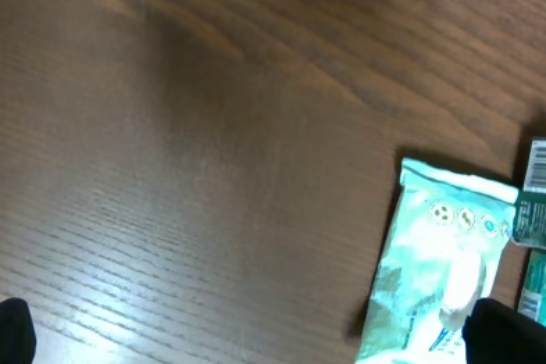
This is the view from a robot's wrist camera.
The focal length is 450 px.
Input: Suppose the white-green package seen at (450, 227) got nudged directly toward the barcode seen at (545, 156). Would it move to the right or left in the image?
Output: Right.
Input: In image coordinates where x increases rightward, what sign, negative or positive, does the horizontal displacement from the white-green package seen at (450, 227) to the barcode seen at (545, 156) have?
Output: Positive.
